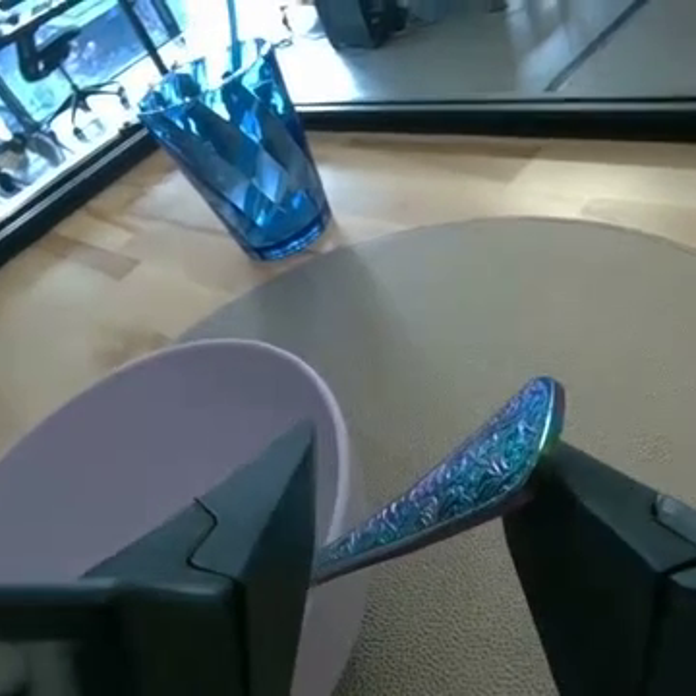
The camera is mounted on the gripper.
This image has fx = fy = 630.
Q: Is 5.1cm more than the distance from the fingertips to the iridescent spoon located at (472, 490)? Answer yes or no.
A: yes
